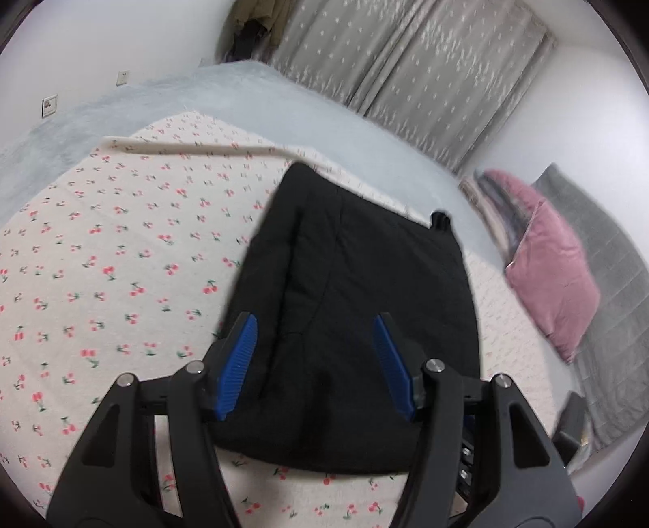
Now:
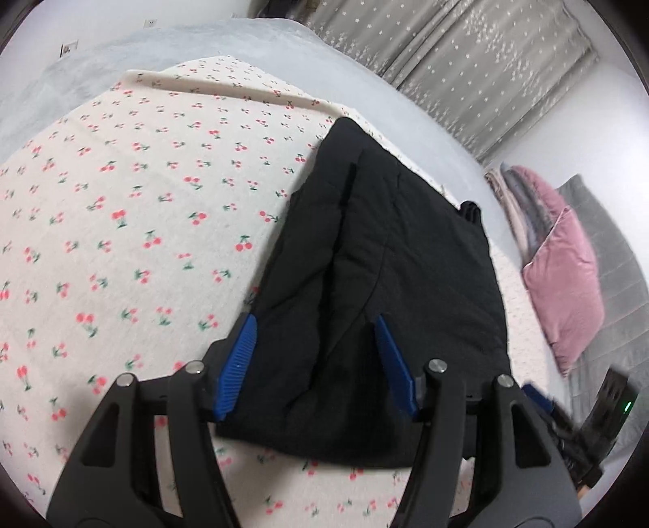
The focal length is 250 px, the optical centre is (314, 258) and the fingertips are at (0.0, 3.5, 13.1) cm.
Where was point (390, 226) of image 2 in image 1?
[333, 257]
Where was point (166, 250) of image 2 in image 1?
[148, 297]
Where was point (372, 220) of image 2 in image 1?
[316, 254]
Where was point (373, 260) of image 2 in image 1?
[317, 290]
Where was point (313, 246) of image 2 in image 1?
[266, 283]
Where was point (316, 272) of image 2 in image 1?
[270, 305]
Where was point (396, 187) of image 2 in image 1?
[339, 221]
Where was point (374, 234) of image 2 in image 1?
[317, 267]
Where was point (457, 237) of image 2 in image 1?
[411, 254]
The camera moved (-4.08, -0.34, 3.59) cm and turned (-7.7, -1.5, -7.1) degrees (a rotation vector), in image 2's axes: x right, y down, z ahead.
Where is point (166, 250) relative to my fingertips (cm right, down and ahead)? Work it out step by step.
Match in image 1: (148, 297)
Lens distortion: too large to triangulate
Depth by eye: about 16.8 cm
Right of the camera: about -11.4 cm
Down from the camera: about -0.6 cm
From the fingertips = (right, down, depth) - fingertips = (-11.4, -0.6, 16.8) - (0.0, 3.5, 13.1) = (-11.4, -4.1, 3.7) cm
Would the fingertips close on that exact spot? no
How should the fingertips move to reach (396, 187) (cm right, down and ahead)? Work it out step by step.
Match in image 1: (339, 221)
Lens distortion: too large to triangulate
Depth by eye: about 20.4 cm
Right of the camera: about 7.2 cm
Down from the camera: about -6.2 cm
From the fingertips = (right, down, depth) - fingertips = (7.2, -6.2, 20.4) - (0.0, 3.5, 13.1) = (7.2, -9.7, 7.3) cm
Would the fingertips close on that exact spot? no
